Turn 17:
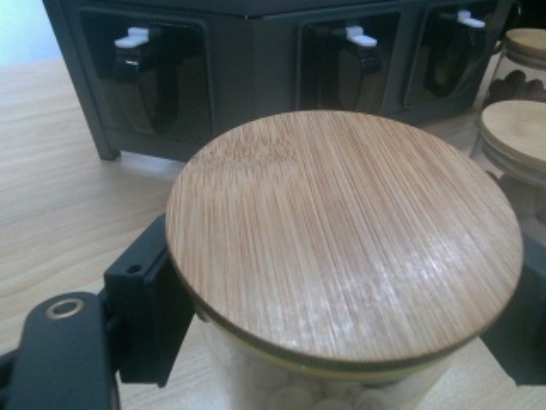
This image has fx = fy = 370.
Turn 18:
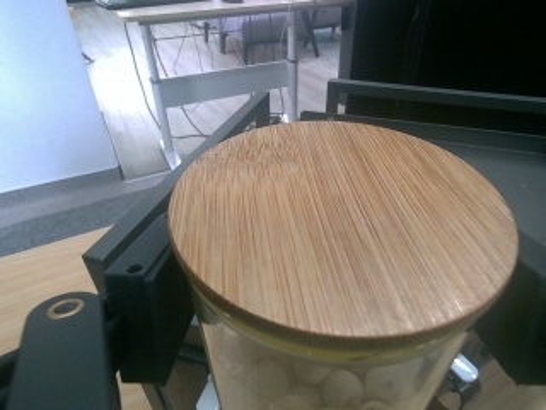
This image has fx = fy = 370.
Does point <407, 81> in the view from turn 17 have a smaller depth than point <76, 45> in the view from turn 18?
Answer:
Yes
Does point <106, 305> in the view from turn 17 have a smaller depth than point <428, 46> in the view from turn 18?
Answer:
Yes
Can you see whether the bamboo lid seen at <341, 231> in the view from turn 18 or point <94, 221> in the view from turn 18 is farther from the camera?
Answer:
Point <94, 221> in the view from turn 18
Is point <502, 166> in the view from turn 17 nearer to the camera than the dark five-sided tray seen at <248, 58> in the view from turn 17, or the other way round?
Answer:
Point <502, 166> in the view from turn 17
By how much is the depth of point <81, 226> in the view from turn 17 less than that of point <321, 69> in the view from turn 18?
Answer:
2.891 m
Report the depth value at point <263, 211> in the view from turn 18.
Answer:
About 0.071 m
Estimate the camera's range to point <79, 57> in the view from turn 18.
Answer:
About 1.624 m
